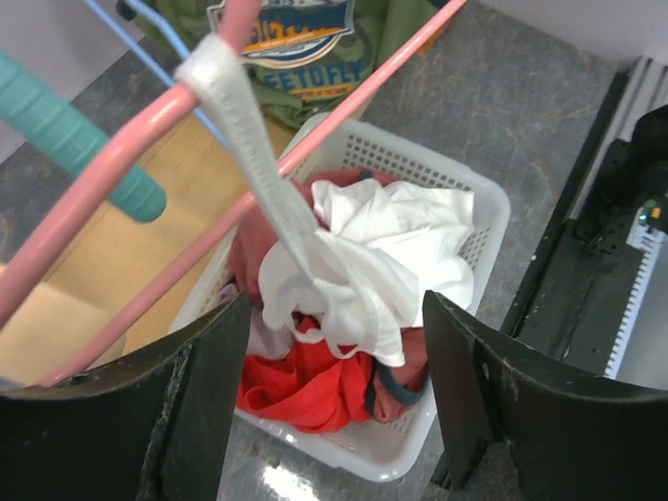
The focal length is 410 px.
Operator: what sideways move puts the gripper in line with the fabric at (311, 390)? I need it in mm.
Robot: Just about 23 millimeters left.
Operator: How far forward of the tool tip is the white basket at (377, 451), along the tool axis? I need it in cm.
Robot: About 1.9 centimeters.
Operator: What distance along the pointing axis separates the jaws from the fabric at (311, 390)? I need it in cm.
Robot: The fabric at (311, 390): 5.3 centimeters.
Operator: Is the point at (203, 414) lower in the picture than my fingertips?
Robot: Yes.
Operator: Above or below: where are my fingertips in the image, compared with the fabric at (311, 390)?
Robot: In the image, the fingertips are above the fabric at (311, 390).
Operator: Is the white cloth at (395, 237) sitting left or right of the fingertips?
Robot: I'm going with right.
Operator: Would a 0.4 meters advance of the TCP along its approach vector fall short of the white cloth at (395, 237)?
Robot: No.
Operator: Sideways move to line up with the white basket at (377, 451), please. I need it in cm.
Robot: My estimate is 3.7 centimeters right.
